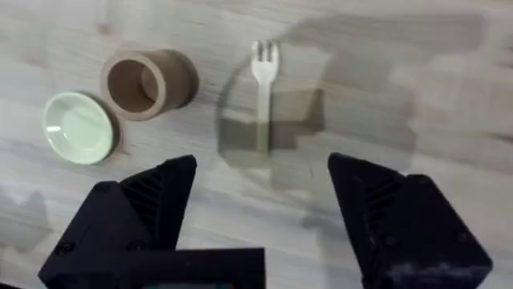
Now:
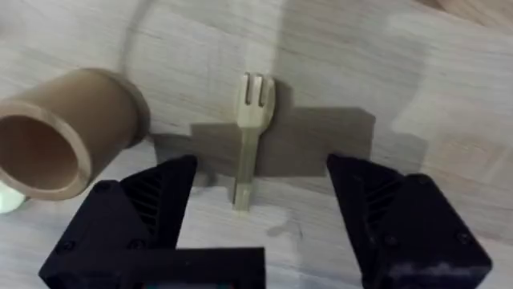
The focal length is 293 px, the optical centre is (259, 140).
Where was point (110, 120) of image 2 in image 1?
[173, 70]
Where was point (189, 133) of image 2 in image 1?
[222, 89]
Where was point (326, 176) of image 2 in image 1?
[323, 115]
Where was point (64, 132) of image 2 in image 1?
[149, 67]
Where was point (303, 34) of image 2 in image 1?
[293, 10]
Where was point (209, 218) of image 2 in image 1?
[239, 162]
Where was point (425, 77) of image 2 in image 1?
[380, 29]
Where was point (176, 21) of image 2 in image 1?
[213, 11]
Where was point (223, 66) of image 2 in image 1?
[243, 37]
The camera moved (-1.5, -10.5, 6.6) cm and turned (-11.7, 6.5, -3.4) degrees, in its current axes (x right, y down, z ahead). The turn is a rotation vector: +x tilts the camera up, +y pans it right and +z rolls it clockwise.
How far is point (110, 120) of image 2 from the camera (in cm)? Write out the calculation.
Match in image 1: (173, 70)
Lens distortion: small
With the camera's turn undone = (173, 70) rotated by (11.7, -6.5, 3.4) degrees = (134, -9)
Parallax in y = -9 - 120 = -129 px
Pixels from centre = -9 - 140 = -149 px
Depth = (focal length * move down - pixels from centre * move ahead) / parallax = (293 * (-10.5) - (-149) * 6.6) / (-129) = (-3076.5 - (-983.4)) / (-129) = -2093.1 / (-129) = 16.2 cm
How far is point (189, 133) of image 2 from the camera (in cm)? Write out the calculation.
Match in image 1: (222, 89)
Lens distortion: small
With the camera's turn undone = (222, 89) rotated by (11.7, -6.5, 3.4) degrees = (189, 19)
Parallax in y = 19 - 133 = -114 px
Pixels from centre = 19 - 140 = -121 px
Depth = (focal length * move down - pixels from centre * move ahead) / parallax = (293 * (-10.5) - (-121) * 6.6) / (-114) = (-3076.5 - (-798.6)) / (-114) = -2277.9 / (-114) = 20.0 cm
